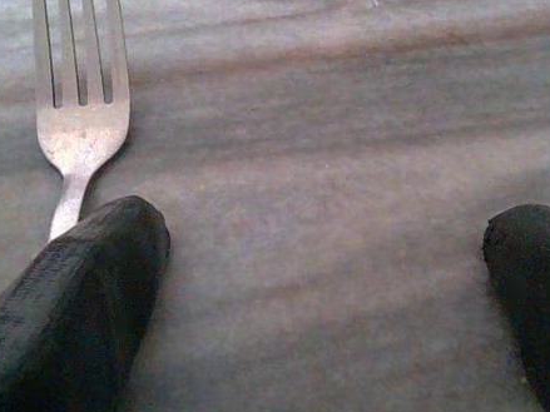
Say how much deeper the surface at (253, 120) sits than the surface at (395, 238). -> approx. 0.8 inches
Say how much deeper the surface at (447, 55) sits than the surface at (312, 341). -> approx. 1.9 inches
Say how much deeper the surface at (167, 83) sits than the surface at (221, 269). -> approx. 1.3 inches
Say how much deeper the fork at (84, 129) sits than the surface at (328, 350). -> approx. 1.2 inches
